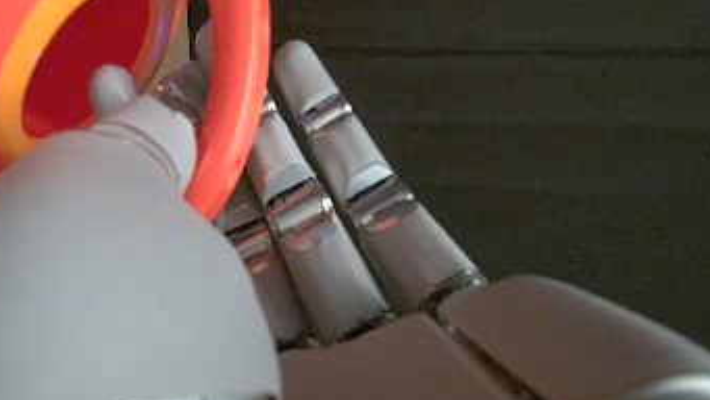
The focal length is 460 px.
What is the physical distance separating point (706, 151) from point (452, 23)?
0.32 meters

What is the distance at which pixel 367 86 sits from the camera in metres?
0.67

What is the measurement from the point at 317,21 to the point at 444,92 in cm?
18.6

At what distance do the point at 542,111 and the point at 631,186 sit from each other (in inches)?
5.66

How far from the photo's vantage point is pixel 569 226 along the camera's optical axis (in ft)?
2.40

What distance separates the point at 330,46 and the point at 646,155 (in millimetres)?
398

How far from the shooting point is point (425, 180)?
724 mm

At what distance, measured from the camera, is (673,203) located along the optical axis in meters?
0.70

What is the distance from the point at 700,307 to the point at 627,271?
0.10 m

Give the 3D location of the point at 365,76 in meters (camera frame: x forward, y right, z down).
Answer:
(0.664, 0.006, -0.153)

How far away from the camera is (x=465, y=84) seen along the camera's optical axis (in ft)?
2.16

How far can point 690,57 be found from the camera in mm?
629

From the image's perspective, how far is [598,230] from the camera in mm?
731

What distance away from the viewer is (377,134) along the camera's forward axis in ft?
2.29

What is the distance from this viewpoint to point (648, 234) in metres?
0.73

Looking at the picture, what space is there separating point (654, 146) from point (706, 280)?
0.20 meters

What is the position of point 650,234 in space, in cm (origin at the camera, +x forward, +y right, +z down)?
(72.6, 36.1, 4.5)

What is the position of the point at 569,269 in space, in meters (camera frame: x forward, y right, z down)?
(0.765, 0.287, 0.094)
